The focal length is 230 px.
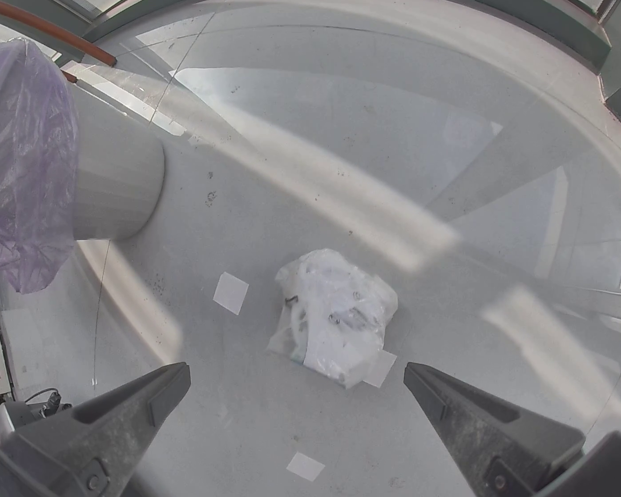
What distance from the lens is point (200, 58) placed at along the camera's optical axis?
296 mm

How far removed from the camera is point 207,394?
10.22 inches

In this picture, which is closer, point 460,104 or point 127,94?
point 460,104

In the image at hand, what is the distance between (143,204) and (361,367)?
32.4 centimetres

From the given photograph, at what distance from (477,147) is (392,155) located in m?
0.096

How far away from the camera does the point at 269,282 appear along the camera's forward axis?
248 millimetres

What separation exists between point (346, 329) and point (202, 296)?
0.195m

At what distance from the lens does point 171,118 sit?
30.3 centimetres

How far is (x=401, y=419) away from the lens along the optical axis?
0.204 meters

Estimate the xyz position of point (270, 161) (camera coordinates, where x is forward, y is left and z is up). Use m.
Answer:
(0.257, 0.046, 0.102)

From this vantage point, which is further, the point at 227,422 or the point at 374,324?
the point at 227,422

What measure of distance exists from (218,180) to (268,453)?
1.194 feet

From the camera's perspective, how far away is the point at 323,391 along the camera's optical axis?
226mm

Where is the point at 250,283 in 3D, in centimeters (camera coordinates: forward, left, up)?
(25.3, 6.8, -4.0)

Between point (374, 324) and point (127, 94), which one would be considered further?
point (127, 94)

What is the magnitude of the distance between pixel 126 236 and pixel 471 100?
49.3 centimetres

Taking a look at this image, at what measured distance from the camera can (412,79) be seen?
0.222 meters

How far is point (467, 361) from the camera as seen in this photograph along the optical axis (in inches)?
7.62

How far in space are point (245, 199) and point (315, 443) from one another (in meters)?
0.308

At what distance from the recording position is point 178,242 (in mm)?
282

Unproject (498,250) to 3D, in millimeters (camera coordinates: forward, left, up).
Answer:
(194, -190, -1)
